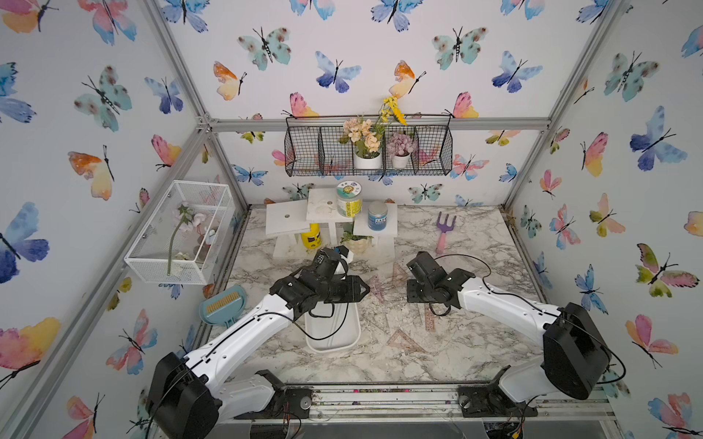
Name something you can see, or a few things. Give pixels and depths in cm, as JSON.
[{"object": "blue can", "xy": [377, 211], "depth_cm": 88.7}, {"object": "purple flowers white pot", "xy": [400, 145], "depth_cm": 90.9}, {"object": "clear triangle ruler", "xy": [381, 320], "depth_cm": 90.9}, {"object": "pink artificial flower stem", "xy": [182, 213], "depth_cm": 75.5}, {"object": "yellow artificial flowers", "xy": [391, 101], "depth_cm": 83.0}, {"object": "purple garden fork", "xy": [445, 227], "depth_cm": 116.1}]
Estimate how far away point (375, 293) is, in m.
0.968
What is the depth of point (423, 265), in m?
0.675
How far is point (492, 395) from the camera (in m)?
0.662
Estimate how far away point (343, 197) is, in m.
0.831
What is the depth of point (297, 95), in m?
0.904
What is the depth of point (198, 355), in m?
0.428
